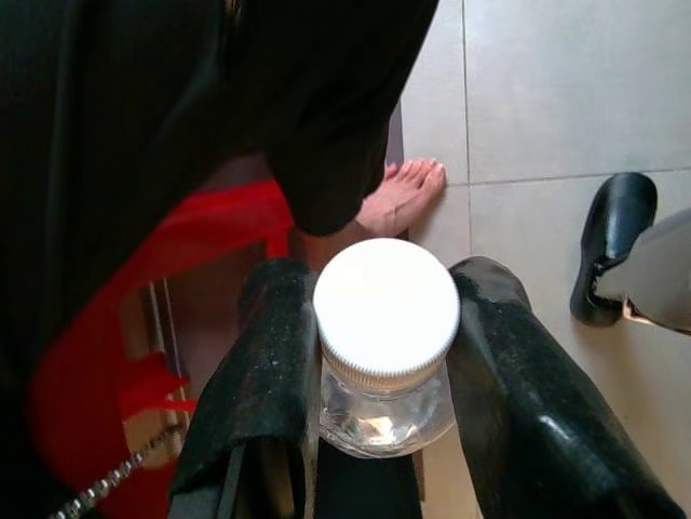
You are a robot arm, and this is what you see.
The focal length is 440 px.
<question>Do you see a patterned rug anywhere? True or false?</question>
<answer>False.</answer>
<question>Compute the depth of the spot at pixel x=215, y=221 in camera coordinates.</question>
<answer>Around 43.7 centimetres.</answer>
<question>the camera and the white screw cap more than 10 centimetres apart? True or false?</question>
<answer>False.</answer>
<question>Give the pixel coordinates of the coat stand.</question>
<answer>Not in this picture.</answer>
